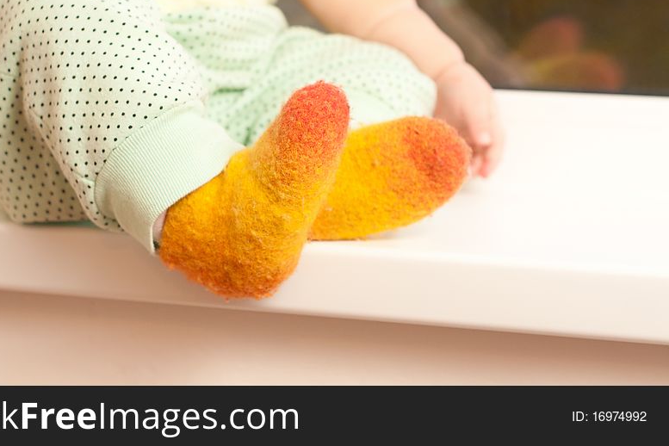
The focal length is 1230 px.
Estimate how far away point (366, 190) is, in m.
0.623
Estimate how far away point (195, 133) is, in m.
0.593
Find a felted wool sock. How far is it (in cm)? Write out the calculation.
Location: (260, 201)
Endpoints: (198, 281), (344, 96)
Size in the image = √((344 - 198)² + (281 - 96)²) = 236 px
Physical size ≈ 11.0 cm
Distance = focal length · physical size / size in the image = 1230 · 11.0 / 236 = 57.3 cm
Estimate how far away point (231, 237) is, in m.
0.575
